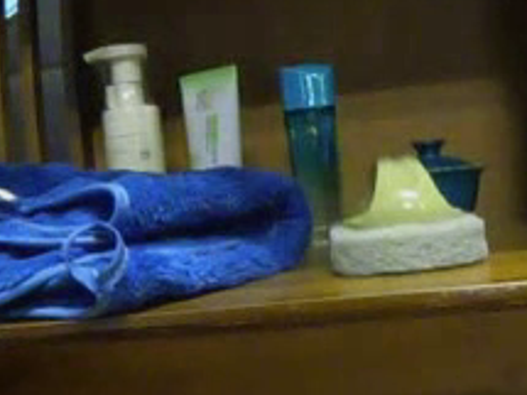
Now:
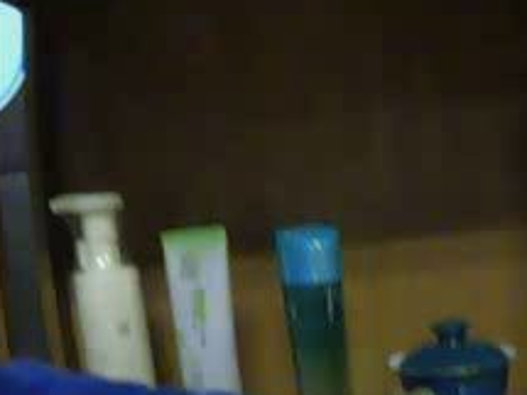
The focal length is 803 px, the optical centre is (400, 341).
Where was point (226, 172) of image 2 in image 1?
[236, 34]
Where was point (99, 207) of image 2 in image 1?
[126, 54]
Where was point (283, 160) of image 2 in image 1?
[284, 24]
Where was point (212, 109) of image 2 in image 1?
out of view
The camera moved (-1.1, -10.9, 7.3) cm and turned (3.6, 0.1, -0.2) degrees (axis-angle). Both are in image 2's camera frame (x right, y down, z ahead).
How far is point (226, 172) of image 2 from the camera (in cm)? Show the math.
Same point in image 1: (236, 34)
Lens distortion: too large to triangulate
Depth ≈ 56.0 cm
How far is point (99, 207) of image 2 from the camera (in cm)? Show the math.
Same point in image 1: (126, 54)
Lens distortion: too large to triangulate
Depth ≈ 47.2 cm
